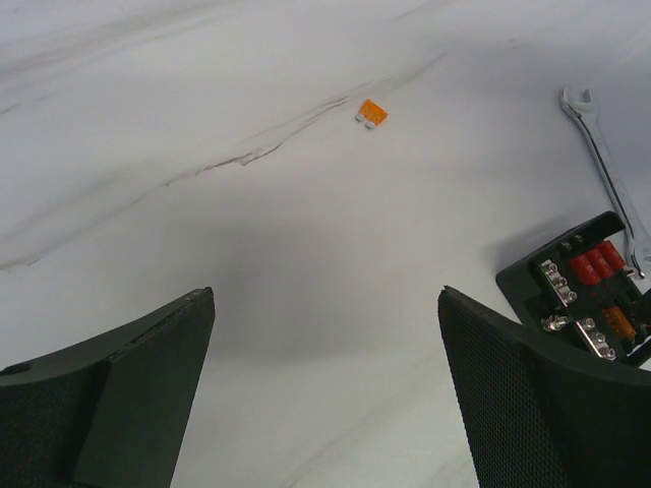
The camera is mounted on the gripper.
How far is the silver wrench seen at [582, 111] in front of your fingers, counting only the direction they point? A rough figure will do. 0.22 meters
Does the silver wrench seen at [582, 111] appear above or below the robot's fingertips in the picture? Above
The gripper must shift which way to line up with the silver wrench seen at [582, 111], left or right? Right
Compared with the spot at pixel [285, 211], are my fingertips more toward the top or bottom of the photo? Bottom
